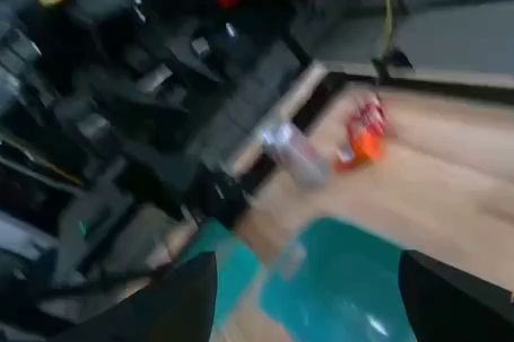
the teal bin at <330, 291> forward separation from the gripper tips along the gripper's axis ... 317 mm
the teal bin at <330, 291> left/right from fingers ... right by 58 mm
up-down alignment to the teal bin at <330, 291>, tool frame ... down by 224 mm
